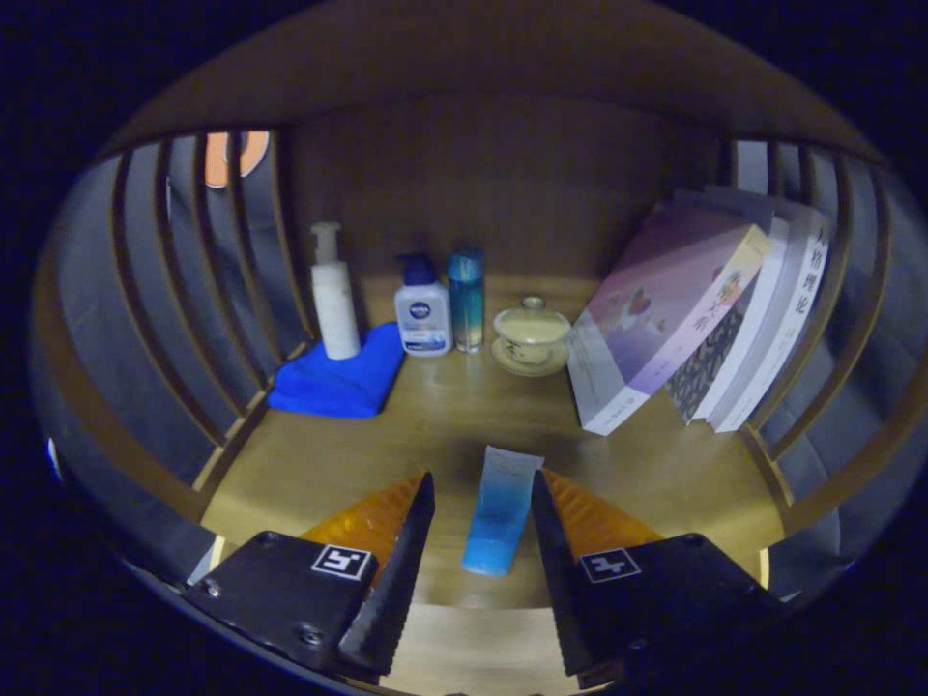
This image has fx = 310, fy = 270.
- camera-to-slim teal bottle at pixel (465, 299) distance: 336mm
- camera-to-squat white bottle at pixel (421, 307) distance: 325mm
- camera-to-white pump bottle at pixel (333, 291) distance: 308mm
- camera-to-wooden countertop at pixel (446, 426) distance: 276mm
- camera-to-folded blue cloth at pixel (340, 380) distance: 293mm
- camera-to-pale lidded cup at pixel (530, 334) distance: 309mm
